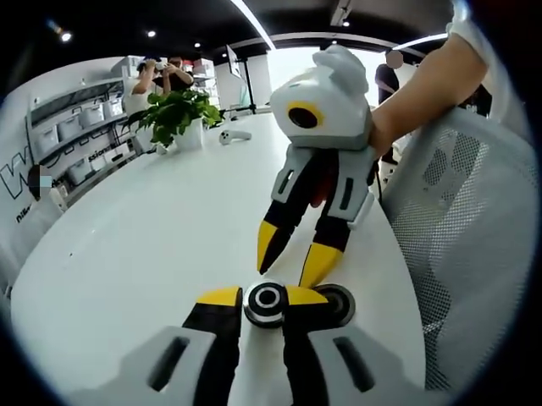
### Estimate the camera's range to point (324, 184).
Roughly 17.7 cm.

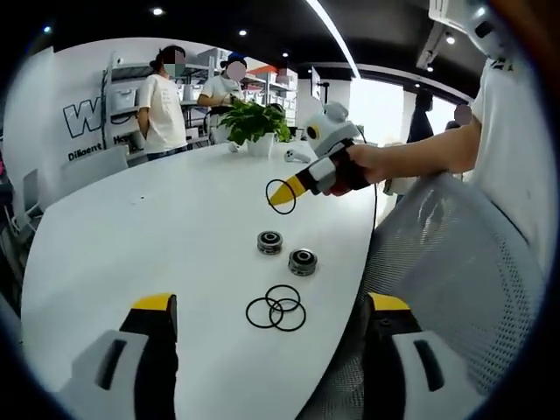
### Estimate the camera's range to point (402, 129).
Roughly 407.9 cm.

